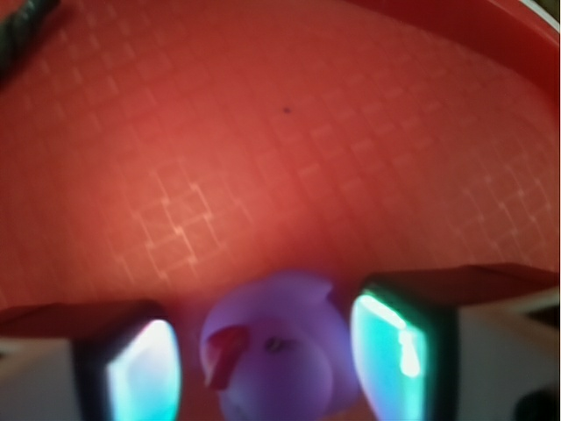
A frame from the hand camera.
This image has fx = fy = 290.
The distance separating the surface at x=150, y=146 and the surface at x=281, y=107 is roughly 4 centimetres.
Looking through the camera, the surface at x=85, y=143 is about 8 centimetres away.
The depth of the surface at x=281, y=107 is 8 centimetres.
